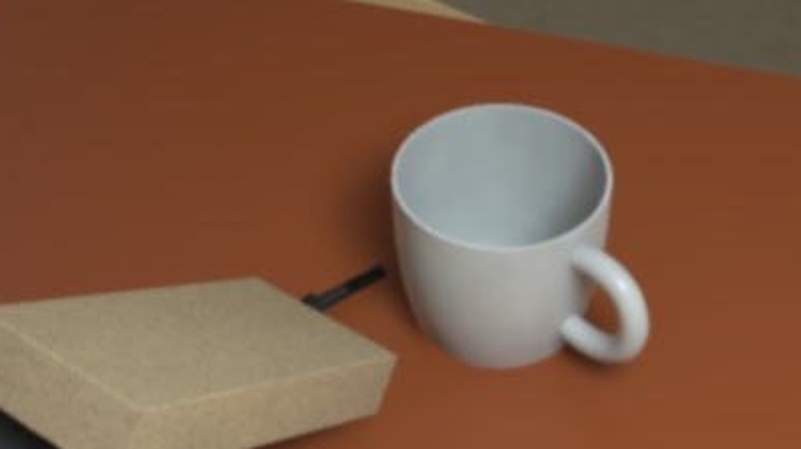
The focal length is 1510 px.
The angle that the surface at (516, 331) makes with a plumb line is 7 deg.
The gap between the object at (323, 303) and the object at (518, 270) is 1.1 cm.
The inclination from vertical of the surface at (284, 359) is 55 deg.
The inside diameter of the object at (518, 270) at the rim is 7.4 cm.
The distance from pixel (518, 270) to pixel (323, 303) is 9.2 cm.
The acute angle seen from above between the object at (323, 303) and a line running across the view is 35 deg.
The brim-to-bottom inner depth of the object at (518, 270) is 6.3 cm.
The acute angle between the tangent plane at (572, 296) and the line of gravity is 6 deg.
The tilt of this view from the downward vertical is 47 deg.
